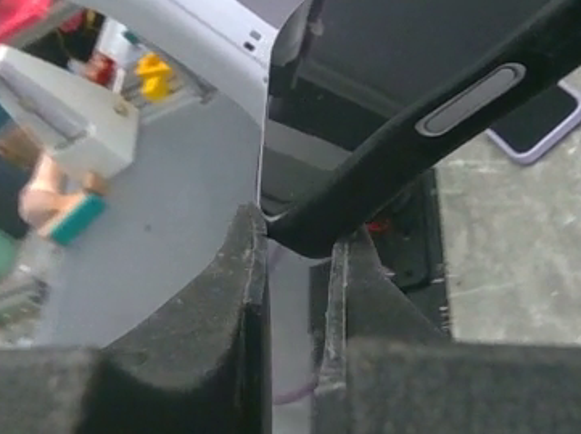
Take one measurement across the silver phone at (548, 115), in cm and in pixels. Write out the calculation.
True span ≈ 7.9 cm
Edges: (503, 152), (577, 92)
Apparent span = √((577 - 503)² + (152 - 92)²) = 95 px
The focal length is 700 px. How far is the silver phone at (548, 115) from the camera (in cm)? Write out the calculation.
Depth = focal length × true span / apparent span = 700 × 7.9 / 95 = 58.2 cm
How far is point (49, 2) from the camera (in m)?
1.326
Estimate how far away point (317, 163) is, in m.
0.121
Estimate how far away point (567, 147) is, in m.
0.569
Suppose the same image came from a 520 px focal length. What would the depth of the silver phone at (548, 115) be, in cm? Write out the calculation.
Depth = focal length × true span / apparent span = 520 × 7.9 / 95 = 43.2 cm
